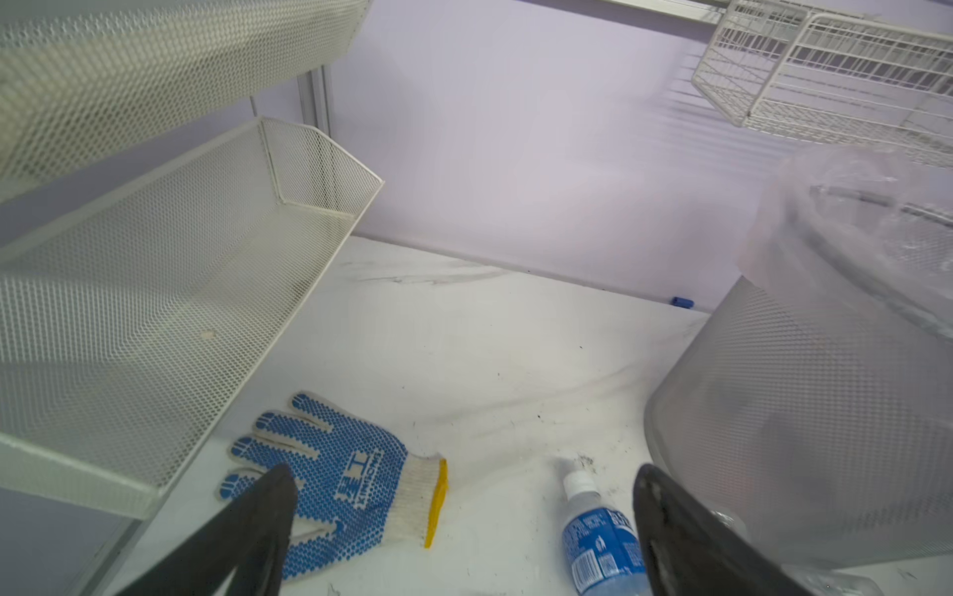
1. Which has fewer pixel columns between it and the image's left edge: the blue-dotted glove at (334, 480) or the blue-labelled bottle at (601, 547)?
The blue-dotted glove
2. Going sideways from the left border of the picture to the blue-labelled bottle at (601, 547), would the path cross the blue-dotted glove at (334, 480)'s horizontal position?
Yes
